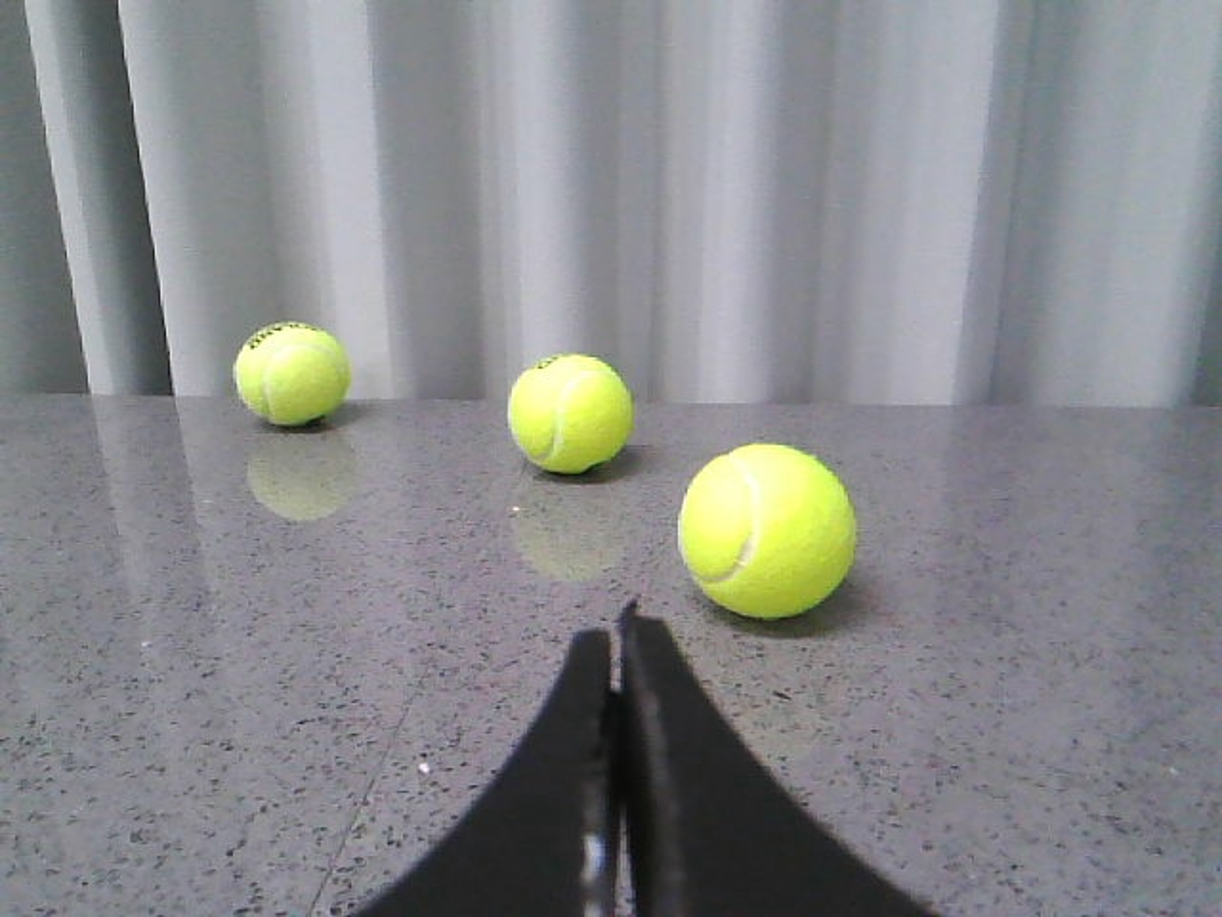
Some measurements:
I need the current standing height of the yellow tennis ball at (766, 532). 6.1 cm
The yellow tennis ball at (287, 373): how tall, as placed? 6.1 cm
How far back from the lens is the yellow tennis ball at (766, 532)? 33.0 cm
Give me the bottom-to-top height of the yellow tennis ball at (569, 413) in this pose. 6.1 cm
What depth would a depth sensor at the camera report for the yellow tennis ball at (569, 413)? 48.7 cm
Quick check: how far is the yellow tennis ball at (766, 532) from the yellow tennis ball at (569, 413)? 18.1 cm
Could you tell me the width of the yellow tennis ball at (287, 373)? 6.7 cm
